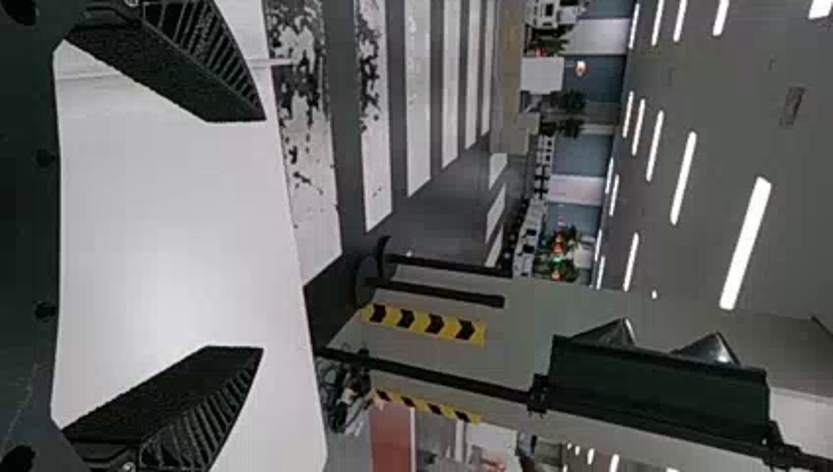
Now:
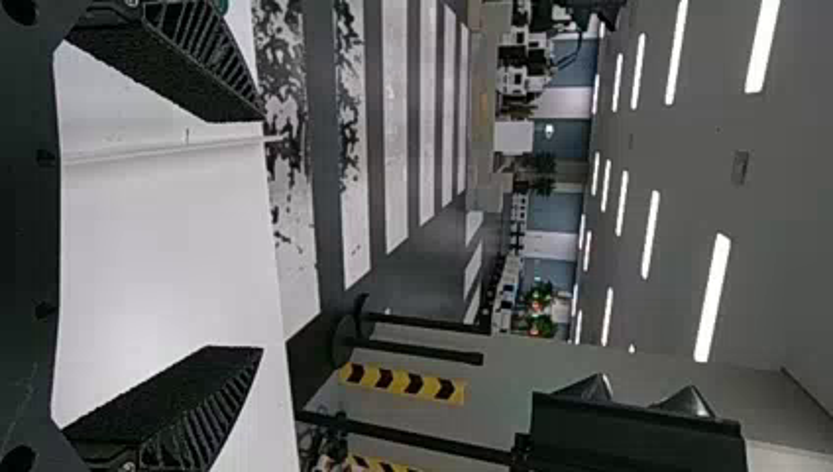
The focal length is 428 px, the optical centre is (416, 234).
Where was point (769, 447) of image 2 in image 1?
[791, 394]
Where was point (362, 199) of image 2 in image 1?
[383, 140]
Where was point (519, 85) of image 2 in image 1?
[550, 17]
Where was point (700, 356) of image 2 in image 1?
[726, 303]
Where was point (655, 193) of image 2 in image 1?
[691, 135]
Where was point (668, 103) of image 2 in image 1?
[716, 34]
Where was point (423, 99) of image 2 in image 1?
[447, 32]
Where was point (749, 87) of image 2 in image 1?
[814, 12]
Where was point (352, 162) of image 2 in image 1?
[373, 100]
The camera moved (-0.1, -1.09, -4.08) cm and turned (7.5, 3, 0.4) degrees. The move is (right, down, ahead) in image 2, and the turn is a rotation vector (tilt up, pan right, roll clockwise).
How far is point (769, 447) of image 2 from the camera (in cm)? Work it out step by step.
In image 1: (791, 394)
Lens distortion: small
Corrected for the turn = (791, 394) rotated by (-7.5, -3, -0.4) degrees = (774, 450)
Shift in x = 774 - 769 = 5 px, too small to triangulate
Depth by eye ~ 205.3 cm
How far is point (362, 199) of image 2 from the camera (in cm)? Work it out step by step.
In image 1: (383, 140)
Lens distortion: small
Corrected for the turn = (383, 140) rotated by (-7.5, -3, -0.4) degrees = (361, 197)
Shift in y = 197 - 199 = -2 px, too small to triangulate
Depth by eye ~ 283.9 cm
